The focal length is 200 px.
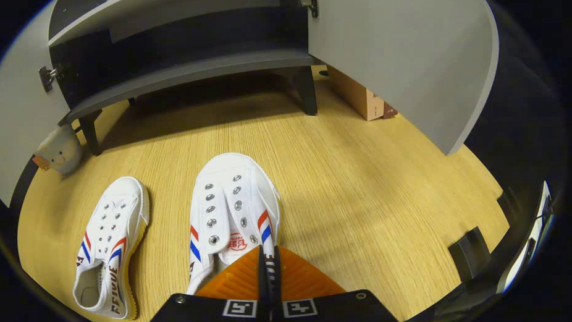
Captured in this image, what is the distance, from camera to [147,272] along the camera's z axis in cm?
15.4

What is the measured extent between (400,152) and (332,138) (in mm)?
126

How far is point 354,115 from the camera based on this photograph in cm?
37.7

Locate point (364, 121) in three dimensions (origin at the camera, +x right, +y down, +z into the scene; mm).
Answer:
(158, -87, 364)

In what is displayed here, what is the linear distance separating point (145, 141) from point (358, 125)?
42.4 centimetres

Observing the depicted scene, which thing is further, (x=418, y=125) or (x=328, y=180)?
(x=328, y=180)

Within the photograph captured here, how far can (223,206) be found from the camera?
0.527 feet

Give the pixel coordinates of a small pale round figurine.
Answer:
[58,151]

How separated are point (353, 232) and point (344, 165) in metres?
0.115

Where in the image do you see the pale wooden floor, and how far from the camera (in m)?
(364, 188), 0.252 m

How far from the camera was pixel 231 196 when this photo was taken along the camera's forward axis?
168 mm

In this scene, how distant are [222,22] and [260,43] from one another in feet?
0.493

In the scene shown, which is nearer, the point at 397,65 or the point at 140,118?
the point at 397,65

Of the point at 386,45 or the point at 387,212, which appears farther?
the point at 387,212

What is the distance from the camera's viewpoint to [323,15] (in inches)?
6.94

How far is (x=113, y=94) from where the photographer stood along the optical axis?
0.210 metres

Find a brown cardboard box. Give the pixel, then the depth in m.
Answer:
(358,93), 0.344 m

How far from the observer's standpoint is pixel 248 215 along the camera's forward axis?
0.152 meters

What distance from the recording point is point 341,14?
0.149 meters

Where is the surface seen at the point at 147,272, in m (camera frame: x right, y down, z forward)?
(-0.160, 0.154, 0.154)
